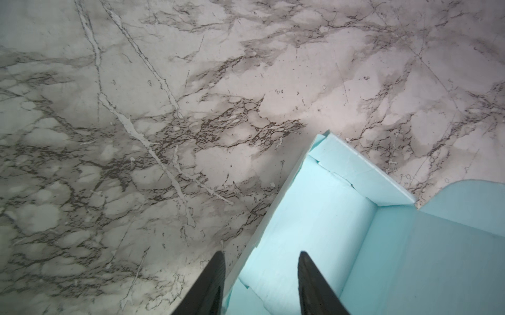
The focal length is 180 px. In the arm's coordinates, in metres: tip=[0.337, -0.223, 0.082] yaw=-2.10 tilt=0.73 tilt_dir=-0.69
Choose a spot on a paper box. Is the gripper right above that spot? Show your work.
Paper box: pixel (400, 259)
Where the gripper would land: (246, 240)
Gap right in the image ~ 0.123 m
Gap up in the image ~ -0.010 m
Image right, in the arm's axes = (cos(yaw), sin(yaw)) = (cos(-2.10), sin(-2.10)) = (-0.505, -0.863)
Image up, in the arm's axes = (-sin(yaw), cos(yaw)) = (0.863, -0.505)
Move = gap right * image right + gap up * image up = 0.123 * (-0.505, -0.863) + (-0.010) * (0.863, -0.505) = (-0.071, -0.101) m
Goal = tip + move = (0.337, -0.223) + (-0.071, -0.101) = (0.266, -0.324) m
Length of the move = sqrt((-0.071)**2 + (-0.101)**2) = 0.123 m
Lined up (within 0.02 m)? 0.123 >= 0.02, so no
